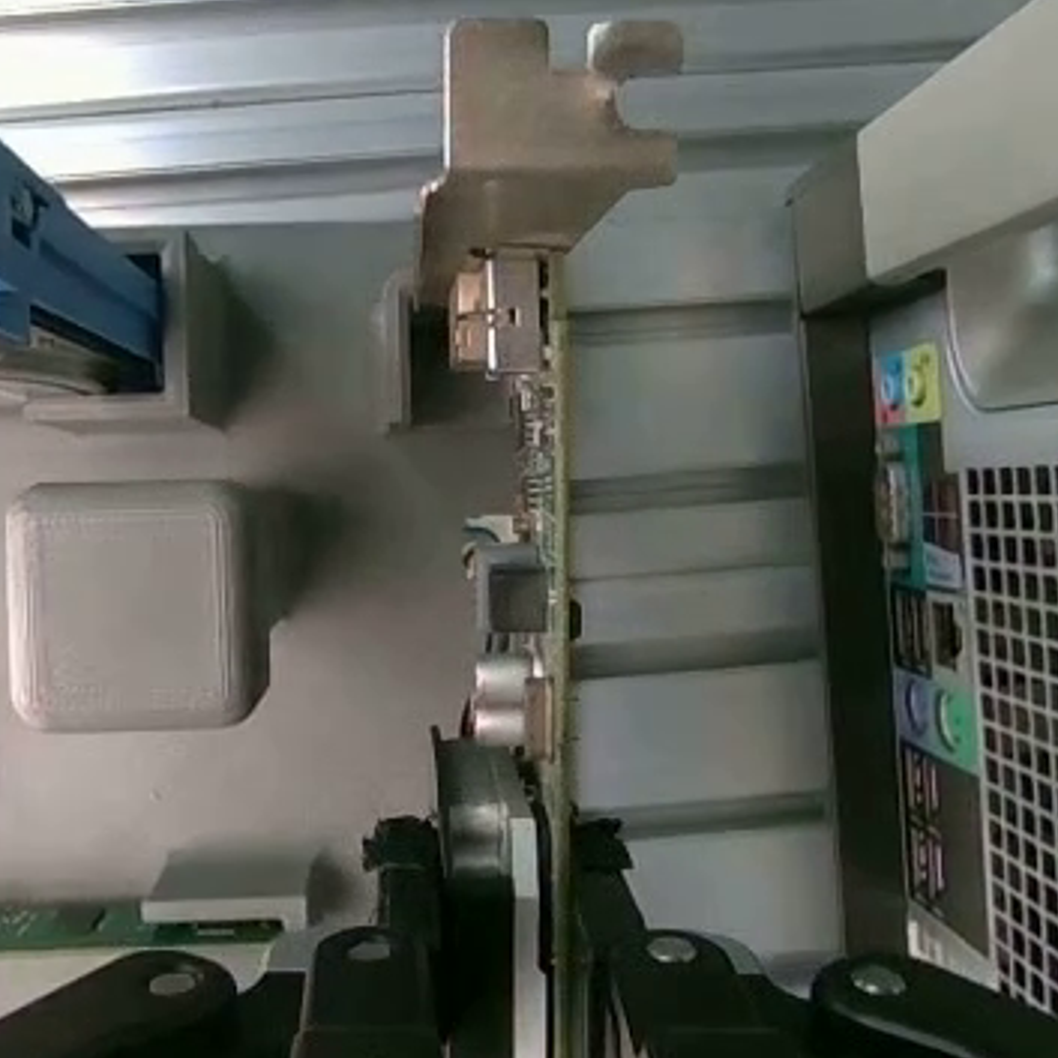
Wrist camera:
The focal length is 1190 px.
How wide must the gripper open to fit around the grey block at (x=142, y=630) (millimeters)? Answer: Somewhere near 30 millimeters.
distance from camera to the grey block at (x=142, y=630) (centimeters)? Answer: The depth is 14 centimeters.
